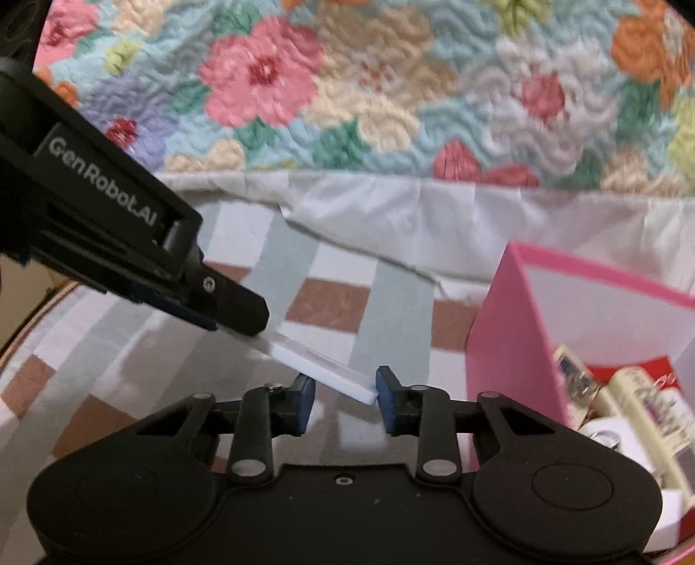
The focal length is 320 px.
- Compare the depth of point x=323, y=324 and point x=443, y=376; which is closer to the camera? Tell me briefly.
- Point x=443, y=376 sits closer.
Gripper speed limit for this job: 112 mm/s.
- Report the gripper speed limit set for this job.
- 112 mm/s
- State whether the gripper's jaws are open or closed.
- Open
- What's the z-distance of the floral quilt at x=348, y=87 from the camera, in cm? Tell me briefly.
- It's about 28.2 cm away.
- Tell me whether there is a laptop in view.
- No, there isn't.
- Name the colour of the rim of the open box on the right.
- Pink
- Judging from the image, how far is the pink box at x=508, y=330 from the floral quilt at x=348, y=87, in cm? Tell me briefly.
- About 27.9 cm, straight-line.
- How far does the camera sit from the pink box at x=508, y=330, in cm? Tell me briefly.
- Maybe 17.0 cm.
